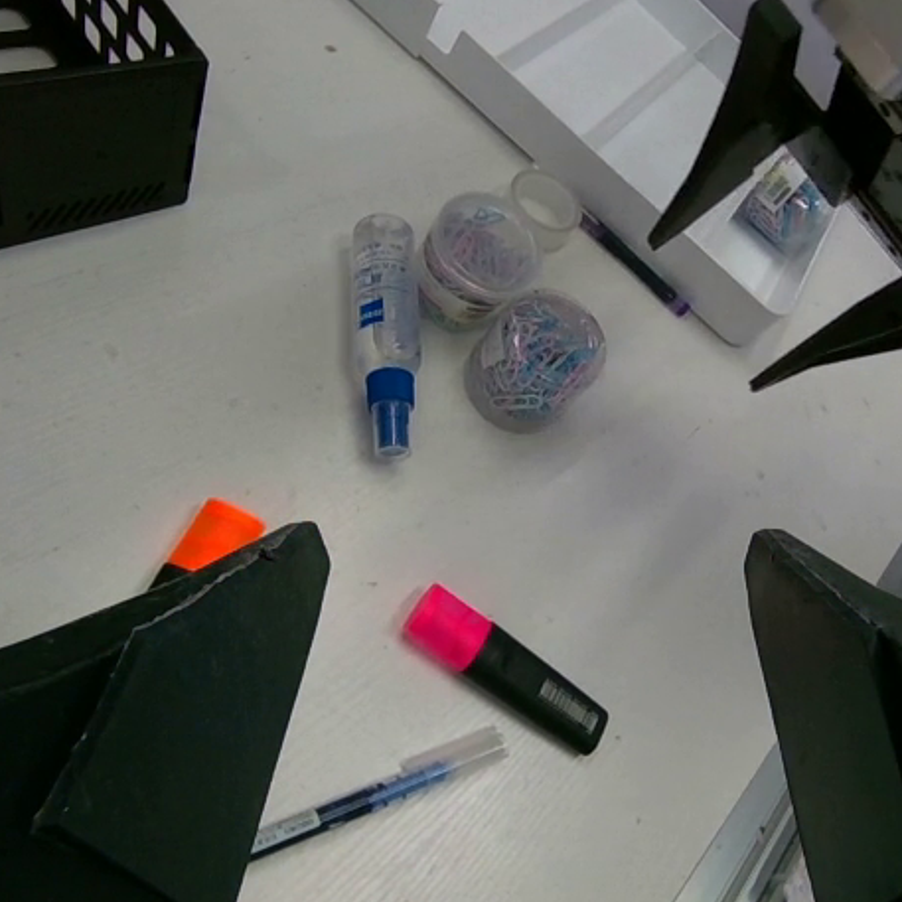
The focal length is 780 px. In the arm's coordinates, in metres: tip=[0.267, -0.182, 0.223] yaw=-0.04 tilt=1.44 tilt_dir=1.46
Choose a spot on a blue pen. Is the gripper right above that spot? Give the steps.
Blue pen: pixel (462, 756)
Spot straight below the gripper: (300, 734)
Gap right in the picture ≈ 0.070 m
Gap up in the picture ≈ -0.002 m
Picture right, in the arm's axes = (cos(yaw), sin(yaw)) = (cos(-0.04), sin(-0.04)) = (0.999, -0.040)
Picture up, in the arm's axes = (-sin(yaw), cos(yaw)) = (0.040, 0.999)
Move = gap right * picture right + gap up * picture up = 0.070 * (0.999, -0.040) + (-0.002) * (0.040, 0.999) = (0.070, -0.005) m
Target = tip + move = (0.267, -0.182) + (0.070, -0.005) = (0.337, -0.187) m
Length of the move = sqrt(0.070^2 + (-0.005)^2) = 0.070 m
Lined up (within 0.02 m)? 0.070 >= 0.02, so no
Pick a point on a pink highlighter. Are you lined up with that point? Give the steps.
Pink highlighter: pixel (462, 638)
Spot straight below the gripper: (300, 734)
Gap right in the picture ≈ 0.059 m
Gap up in the picture ≈ 0.043 m
Picture right, in the arm's axes = (cos(yaw), sin(yaw)) = (cos(-0.04), sin(-0.04)) = (0.999, -0.040)
Picture up, in the arm's axes = (-sin(yaw), cos(yaw)) = (0.040, 0.999)
Move = gap right * picture right + gap up * picture up = 0.059 * (0.999, -0.040) + 0.043 * (0.040, 0.999) = (0.061, 0.041) m
Target = tip + move = (0.267, -0.182) + (0.061, 0.041) = (0.328, -0.141) m
Length of the move = sqrt(0.061^2 + 0.041^2) = 0.073 m
Lined up (within 0.02 m)? 0.073 >= 0.02, so no
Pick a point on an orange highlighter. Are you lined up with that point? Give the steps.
Orange highlighter: pixel (222, 529)
Spot straight below the gripper: (300, 734)
Gap right in the picture ≈ -0.047 m
Gap up in the picture ≈ 0.070 m
Picture right, in the arm's axes = (cos(yaw), sin(yaw)) = (cos(-0.04), sin(-0.04)) = (0.999, -0.040)
Picture up, in the arm's axes = (-sin(yaw), cos(yaw)) = (0.040, 0.999)
Move = gap right * picture right + gap up * picture up = -0.047 * (0.999, -0.040) + 0.070 * (0.040, 0.999) = (-0.044, 0.072) m
Target = tip + move = (0.267, -0.182) + (-0.044, 0.072) = (0.223, -0.110) m
Length of the move = sqrt((-0.044)^2 + 0.072^2) = 0.084 m
Lined up (within 0.02 m)? 0.084 >= 0.02, so no
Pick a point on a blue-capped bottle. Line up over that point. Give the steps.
Blue-capped bottle: pixel (383, 283)
Spot straight below the gripper: (300, 734)
Gap right in the picture ≈ -0.003 m
Gap up in the picture ≈ 0.206 m
Picture right, in the arm's axes = (cos(yaw), sin(yaw)) = (cos(-0.04), sin(-0.04)) = (0.999, -0.040)
Picture up, in the arm's axes = (-sin(yaw), cos(yaw)) = (0.040, 0.999)
Move = gap right * picture right + gap up * picture up = -0.003 * (0.999, -0.040) + 0.206 * (0.040, 0.999) = (0.005, 0.206) m
Target = tip + move = (0.267, -0.182) + (0.005, 0.206) = (0.272, 0.024) m
Length of the move = sqrt(0.005^2 + 0.206^2) = 0.206 m
Lined up to begin with (within 0.02 m)? 0.206 >= 0.02, so no
